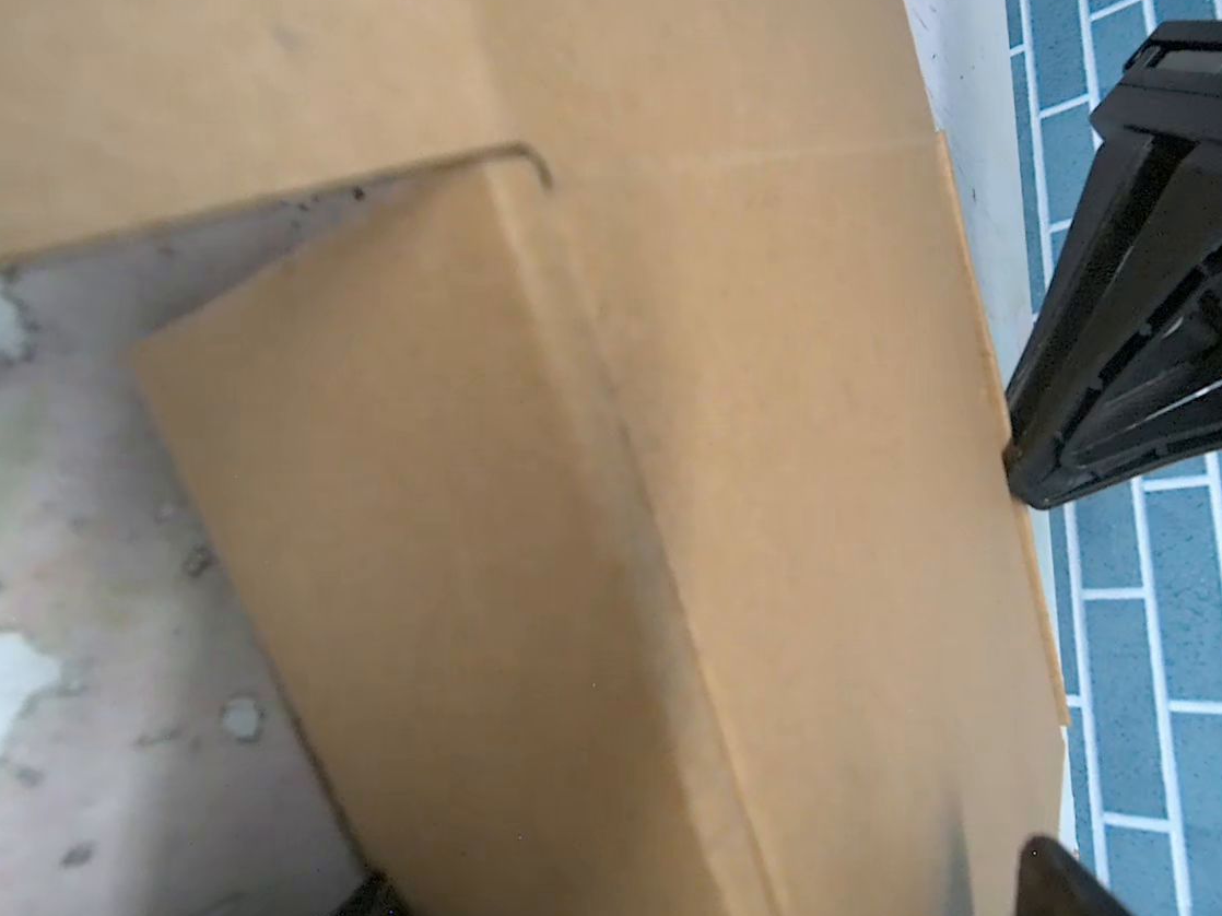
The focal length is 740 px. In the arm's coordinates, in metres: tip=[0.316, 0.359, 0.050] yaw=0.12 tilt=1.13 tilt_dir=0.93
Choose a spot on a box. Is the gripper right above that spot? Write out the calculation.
Box: pixel (589, 436)
Where the gripper would land: (705, 884)
Gap right in the picture ≈ -0.046 m
Gap up in the picture ≈ 0.041 m
Picture right, in the arm's axes = (cos(yaw), sin(yaw)) = (cos(0.12), sin(0.12)) = (0.993, 0.120)
Picture up, in the arm's axes = (-sin(yaw), cos(yaw)) = (-0.120, 0.993)
Move = gap right × picture right + gap up × picture up = -0.046 × (0.993, 0.120) + 0.041 × (-0.120, 0.993) = (-0.051, 0.035) m
Goal = tip + move = (0.316, 0.359) + (-0.051, 0.035) = (0.265, 0.394) m
Distance to move = √((-0.051)² + 0.035²) = 0.062 m
Lined up (within 0.02 m)? 0.062 ≥ 0.02, so no
